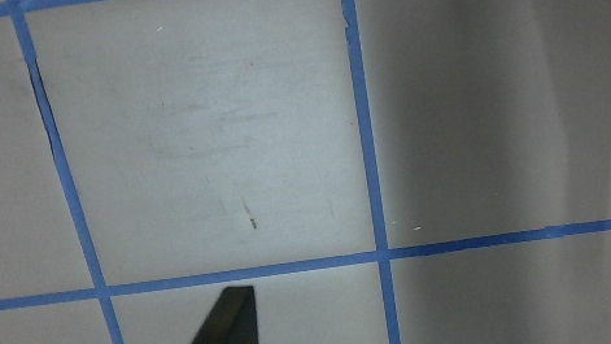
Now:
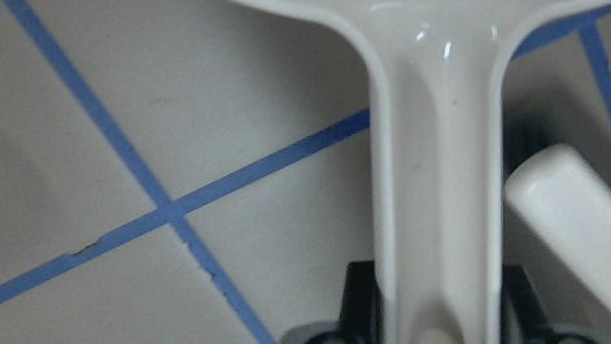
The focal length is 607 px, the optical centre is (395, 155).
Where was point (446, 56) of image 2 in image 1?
out of view
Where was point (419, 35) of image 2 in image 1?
out of view
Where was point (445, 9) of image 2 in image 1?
out of view
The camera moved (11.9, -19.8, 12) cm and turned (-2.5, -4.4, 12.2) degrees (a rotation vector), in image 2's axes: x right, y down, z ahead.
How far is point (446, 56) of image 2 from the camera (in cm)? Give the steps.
Same point in image 1: out of view, so can't triangulate
Depth by eye: about 15.0 cm
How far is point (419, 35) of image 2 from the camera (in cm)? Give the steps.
Same point in image 1: out of view, so can't triangulate
Depth by eye: about 15.1 cm
